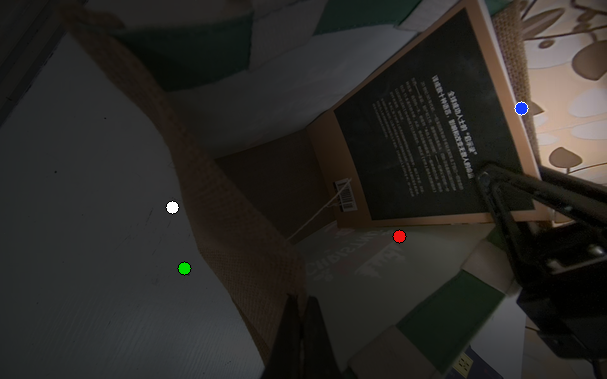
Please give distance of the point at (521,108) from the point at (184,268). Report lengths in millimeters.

367 millimeters

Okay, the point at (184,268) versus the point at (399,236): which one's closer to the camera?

the point at (399,236)

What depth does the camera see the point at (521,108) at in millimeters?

162 millimeters

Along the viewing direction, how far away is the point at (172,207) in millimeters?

266 millimeters

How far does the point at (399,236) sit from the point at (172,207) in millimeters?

272 millimeters

